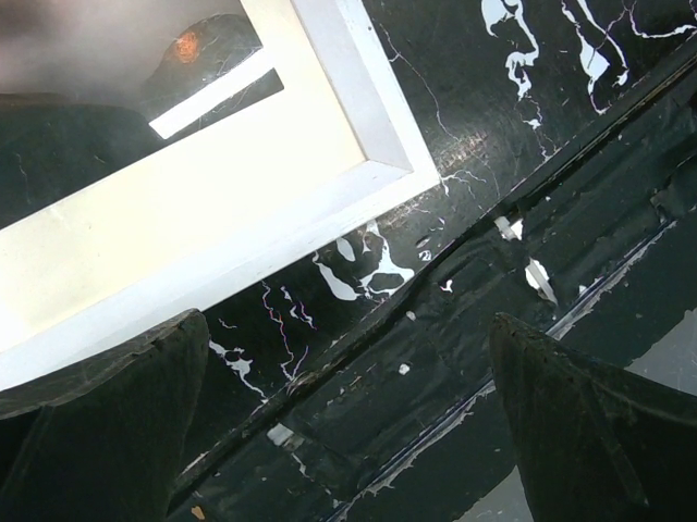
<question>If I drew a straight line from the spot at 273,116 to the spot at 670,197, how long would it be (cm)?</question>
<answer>22.8</answer>
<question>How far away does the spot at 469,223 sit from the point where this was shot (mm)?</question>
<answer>248</answer>
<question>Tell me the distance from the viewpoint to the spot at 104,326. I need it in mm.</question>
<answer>206</answer>
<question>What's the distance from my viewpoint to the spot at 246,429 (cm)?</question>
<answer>24.4</answer>
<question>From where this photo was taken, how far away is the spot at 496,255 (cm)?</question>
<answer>25.6</answer>
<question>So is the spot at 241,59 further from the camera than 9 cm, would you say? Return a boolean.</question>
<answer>true</answer>
